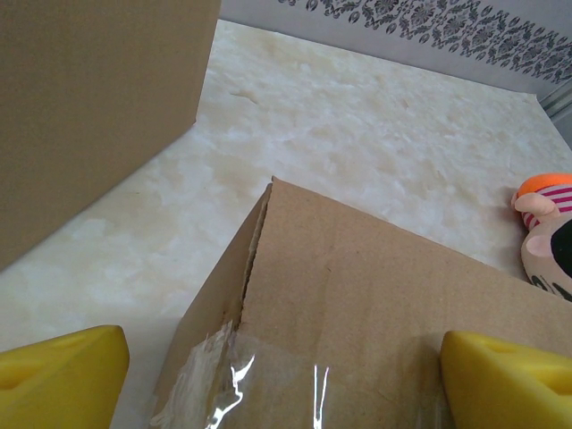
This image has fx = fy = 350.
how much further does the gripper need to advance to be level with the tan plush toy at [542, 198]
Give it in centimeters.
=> I'd say 28.6 cm.
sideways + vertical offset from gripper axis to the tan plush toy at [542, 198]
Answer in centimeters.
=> The gripper should go 28.6 cm right and 7.7 cm down.
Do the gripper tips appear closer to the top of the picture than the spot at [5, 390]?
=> Yes.
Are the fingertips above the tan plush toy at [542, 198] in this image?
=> No.
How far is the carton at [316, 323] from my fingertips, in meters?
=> That's about 0.015 m.
